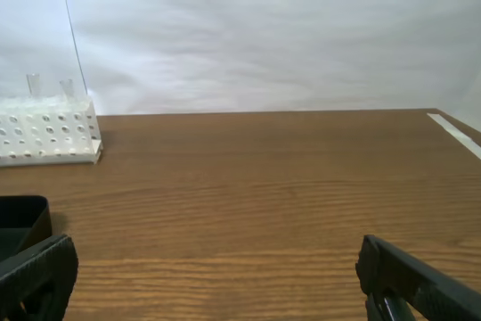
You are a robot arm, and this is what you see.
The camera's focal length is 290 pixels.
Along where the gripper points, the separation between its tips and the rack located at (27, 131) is 29 cm.
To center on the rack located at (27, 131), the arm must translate left.
